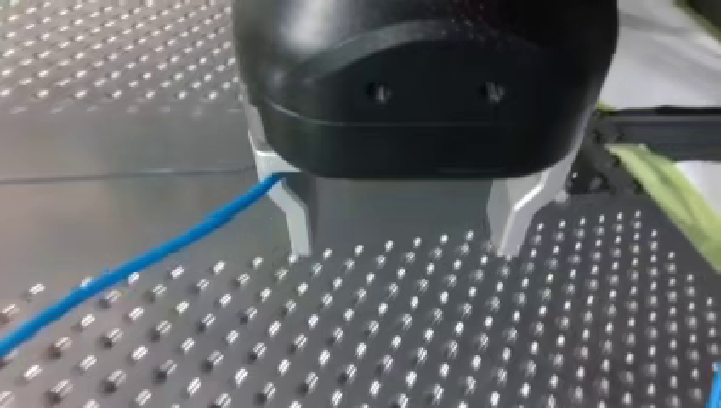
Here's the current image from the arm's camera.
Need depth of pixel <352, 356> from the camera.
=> I'd estimate 25.6cm.
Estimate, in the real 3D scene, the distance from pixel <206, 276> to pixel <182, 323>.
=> approx 2.9cm
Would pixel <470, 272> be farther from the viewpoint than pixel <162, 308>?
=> Yes
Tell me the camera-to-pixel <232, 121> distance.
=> Pixel <232, 121> sits about 34.3cm away.
